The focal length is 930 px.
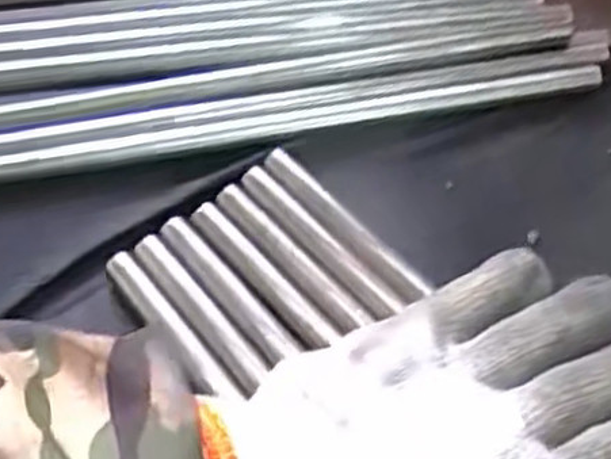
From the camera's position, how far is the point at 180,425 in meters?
0.246

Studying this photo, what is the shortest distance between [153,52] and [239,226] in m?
0.110

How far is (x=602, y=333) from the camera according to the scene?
34.6 cm

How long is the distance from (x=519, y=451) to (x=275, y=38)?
24.4 cm

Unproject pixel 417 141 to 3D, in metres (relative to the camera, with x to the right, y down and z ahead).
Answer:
(0.053, -0.042, 0.439)

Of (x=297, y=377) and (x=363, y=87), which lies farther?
(x=363, y=87)

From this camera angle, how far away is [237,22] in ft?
1.514

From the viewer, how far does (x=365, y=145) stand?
43.6 cm

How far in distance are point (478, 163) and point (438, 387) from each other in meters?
0.155

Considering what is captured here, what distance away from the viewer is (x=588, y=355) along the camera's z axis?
0.341 metres

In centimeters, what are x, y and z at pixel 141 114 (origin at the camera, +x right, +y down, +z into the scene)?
(-7.7, -5.4, 43.2)

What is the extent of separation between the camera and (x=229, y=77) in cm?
44.2

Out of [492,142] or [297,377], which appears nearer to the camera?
[297,377]

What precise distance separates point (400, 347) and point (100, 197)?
0.548 feet

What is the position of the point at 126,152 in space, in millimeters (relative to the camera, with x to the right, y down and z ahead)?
(-83, -36, 428)

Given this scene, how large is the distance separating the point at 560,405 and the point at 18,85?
284mm

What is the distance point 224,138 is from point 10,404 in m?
0.221

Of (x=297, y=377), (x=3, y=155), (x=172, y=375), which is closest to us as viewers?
(x=172, y=375)

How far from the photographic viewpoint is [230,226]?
0.397 m

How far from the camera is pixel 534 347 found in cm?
33.5

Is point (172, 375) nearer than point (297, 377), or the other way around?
point (172, 375)

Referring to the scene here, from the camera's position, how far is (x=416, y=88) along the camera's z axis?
44.9 cm

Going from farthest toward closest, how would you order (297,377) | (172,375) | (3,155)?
1. (3,155)
2. (297,377)
3. (172,375)
